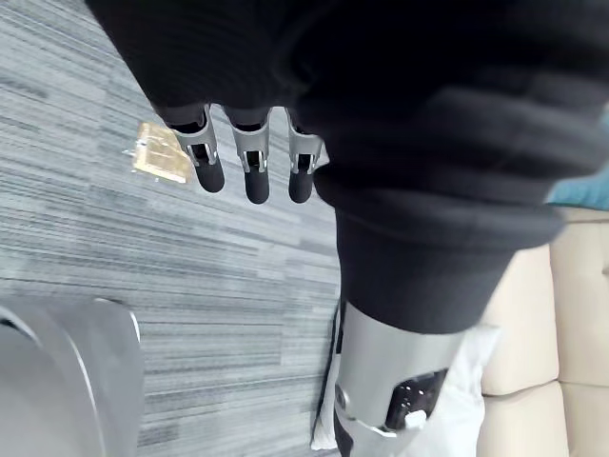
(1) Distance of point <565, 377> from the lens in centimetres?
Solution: 105.3 centimetres
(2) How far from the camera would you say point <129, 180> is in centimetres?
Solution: 51.8 centimetres
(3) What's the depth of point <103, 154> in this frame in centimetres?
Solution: 49.6 centimetres
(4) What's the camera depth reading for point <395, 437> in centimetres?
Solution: 7.5 centimetres
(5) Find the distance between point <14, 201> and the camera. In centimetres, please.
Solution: 42.2 centimetres
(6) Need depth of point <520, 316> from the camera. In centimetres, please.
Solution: 82.8 centimetres
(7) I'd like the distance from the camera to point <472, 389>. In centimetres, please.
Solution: 74.8 centimetres
